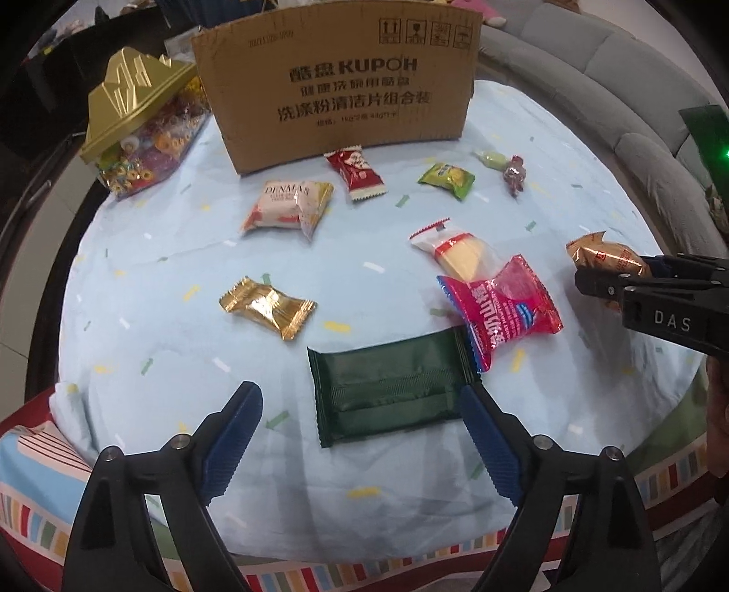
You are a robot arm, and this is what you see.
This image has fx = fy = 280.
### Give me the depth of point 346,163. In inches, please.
8.0

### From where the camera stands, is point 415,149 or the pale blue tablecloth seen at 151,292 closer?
pale blue tablecloth seen at 151,292

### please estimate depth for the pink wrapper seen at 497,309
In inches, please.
5.3

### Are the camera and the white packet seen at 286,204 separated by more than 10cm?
Yes

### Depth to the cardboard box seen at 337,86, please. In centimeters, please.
17.1

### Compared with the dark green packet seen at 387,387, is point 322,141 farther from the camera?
Yes

